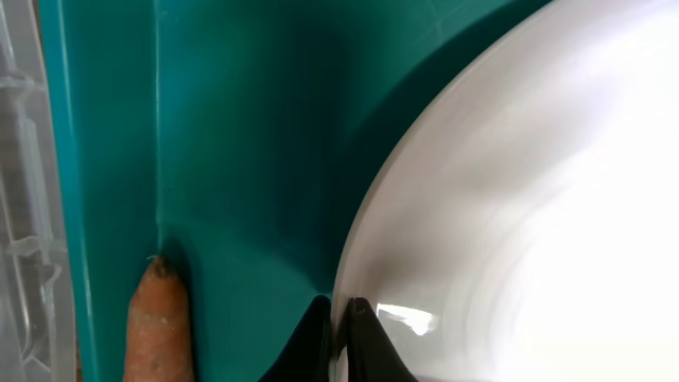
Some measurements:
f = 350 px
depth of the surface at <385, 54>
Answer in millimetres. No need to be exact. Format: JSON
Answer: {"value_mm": 82}
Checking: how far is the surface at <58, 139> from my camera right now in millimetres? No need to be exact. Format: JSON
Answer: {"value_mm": 78}
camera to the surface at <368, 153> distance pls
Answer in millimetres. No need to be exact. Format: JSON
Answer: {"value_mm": 89}
